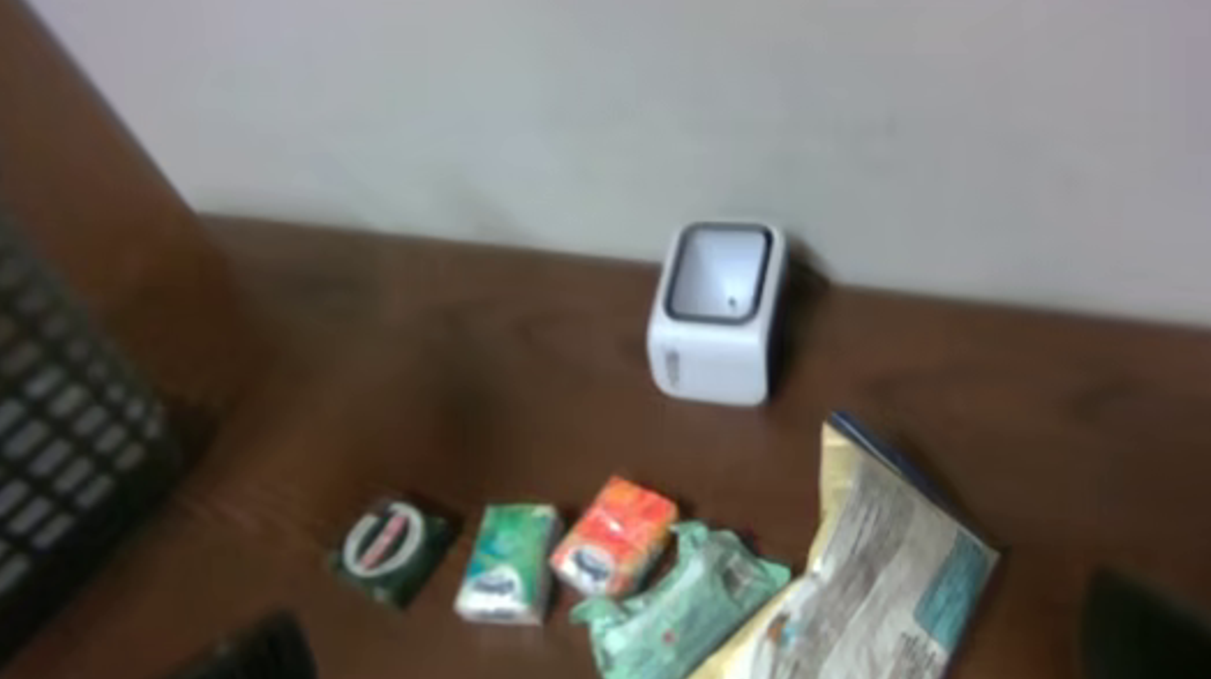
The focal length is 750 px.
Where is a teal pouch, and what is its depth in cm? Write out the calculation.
Position in the image: (662, 629)
Endpoints: (598, 672), (737, 543)
Span in the image = sqrt((737 - 598)**2 + (672 - 543)**2) = 190 px
True span ~ 10.8 cm
Distance = focal length * true span / span in the image = 750 * 10.8 / 190 = 42.6 cm
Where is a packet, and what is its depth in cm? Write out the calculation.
Position in the image: (507, 578)
Endpoints: (498, 622), (516, 505)
Span in the image = sqrt((516 - 498)**2 + (622 - 505)**2) = 118 px
True span ~ 7.6 cm
Distance = focal length * true span / span in the image = 750 * 7.6 / 118 = 48.3 cm
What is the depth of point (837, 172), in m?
0.544
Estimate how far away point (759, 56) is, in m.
0.502
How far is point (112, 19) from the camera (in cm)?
74.8
